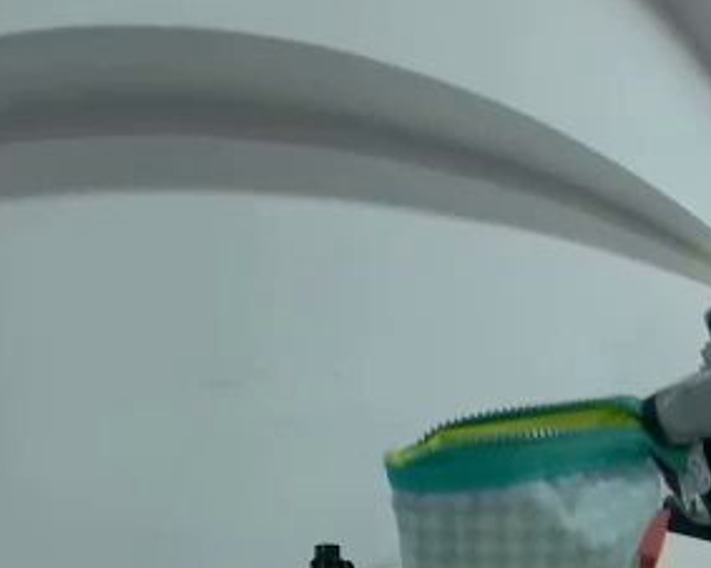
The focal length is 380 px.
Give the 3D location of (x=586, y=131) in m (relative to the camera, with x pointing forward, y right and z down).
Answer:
(0.812, 0.511, -0.364)

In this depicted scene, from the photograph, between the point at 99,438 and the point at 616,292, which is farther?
the point at 616,292

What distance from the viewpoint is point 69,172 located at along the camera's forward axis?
19.17 inches

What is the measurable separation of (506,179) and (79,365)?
0.904m

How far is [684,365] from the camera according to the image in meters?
1.214

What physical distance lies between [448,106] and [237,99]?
35.5 centimetres

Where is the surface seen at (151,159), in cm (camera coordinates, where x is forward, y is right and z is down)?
(54.3, -29.7, -20.0)

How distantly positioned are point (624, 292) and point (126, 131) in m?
1.269

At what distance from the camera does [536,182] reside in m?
0.926

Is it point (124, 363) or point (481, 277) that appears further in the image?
point (481, 277)

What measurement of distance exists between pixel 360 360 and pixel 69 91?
613 mm

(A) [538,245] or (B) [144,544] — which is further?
(A) [538,245]

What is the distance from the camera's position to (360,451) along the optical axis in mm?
574

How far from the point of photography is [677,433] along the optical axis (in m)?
0.130

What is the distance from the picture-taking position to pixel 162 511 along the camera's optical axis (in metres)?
0.423

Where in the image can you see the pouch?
(533, 496)

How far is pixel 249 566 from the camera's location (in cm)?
44.7

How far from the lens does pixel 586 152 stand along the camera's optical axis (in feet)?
2.676
